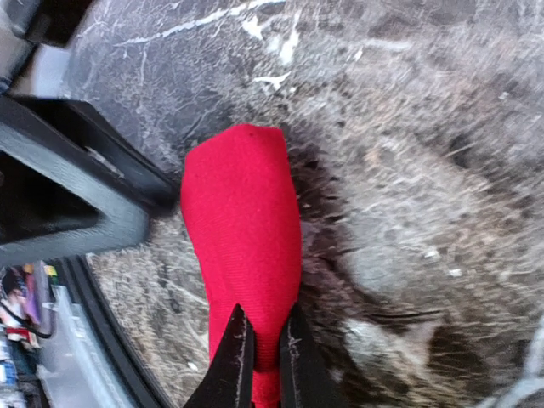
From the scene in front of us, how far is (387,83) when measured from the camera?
0.272ft

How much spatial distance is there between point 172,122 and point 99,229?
0.085 metres

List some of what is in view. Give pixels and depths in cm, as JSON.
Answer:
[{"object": "red sock", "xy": [243, 212], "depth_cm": 7.8}]

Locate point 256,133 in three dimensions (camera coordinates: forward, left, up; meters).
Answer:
(0.083, 0.002, 0.021)

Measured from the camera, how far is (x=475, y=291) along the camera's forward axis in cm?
6.3

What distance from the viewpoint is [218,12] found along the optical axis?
13.8 centimetres

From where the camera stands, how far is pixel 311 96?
100 mm

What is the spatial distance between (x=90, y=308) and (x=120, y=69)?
0.211m

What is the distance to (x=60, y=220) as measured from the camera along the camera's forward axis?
8.6cm

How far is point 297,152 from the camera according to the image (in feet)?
0.335

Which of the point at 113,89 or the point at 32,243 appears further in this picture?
the point at 113,89

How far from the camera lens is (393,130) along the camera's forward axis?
0.268 feet

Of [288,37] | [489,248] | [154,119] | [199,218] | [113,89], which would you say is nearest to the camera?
[489,248]

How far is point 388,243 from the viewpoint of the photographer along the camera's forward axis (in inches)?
3.17

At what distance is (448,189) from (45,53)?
59.3 centimetres

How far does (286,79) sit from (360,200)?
0.056m

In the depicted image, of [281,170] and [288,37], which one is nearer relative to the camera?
[281,170]

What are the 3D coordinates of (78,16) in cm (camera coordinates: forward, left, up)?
(9.6, 8.5, 8.7)
